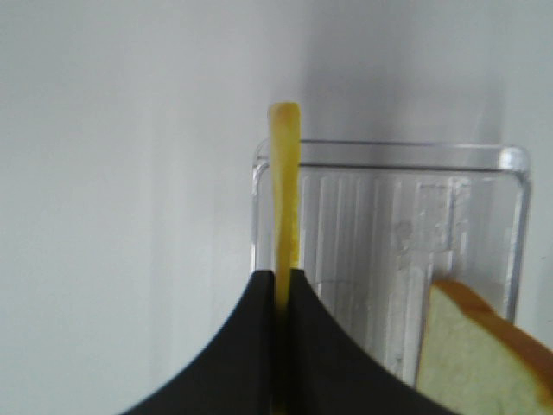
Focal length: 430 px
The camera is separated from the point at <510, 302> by 26.6 cm.
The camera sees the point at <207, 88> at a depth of 25.4 cm.
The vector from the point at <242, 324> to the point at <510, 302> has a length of 23.9 cm.
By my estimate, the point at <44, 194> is 26.2 cm from the camera.
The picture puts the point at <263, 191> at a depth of 26.0 cm.
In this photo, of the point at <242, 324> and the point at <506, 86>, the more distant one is the point at <506, 86>.
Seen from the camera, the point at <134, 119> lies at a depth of 25.7 cm.
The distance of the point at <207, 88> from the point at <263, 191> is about 7.0 cm.
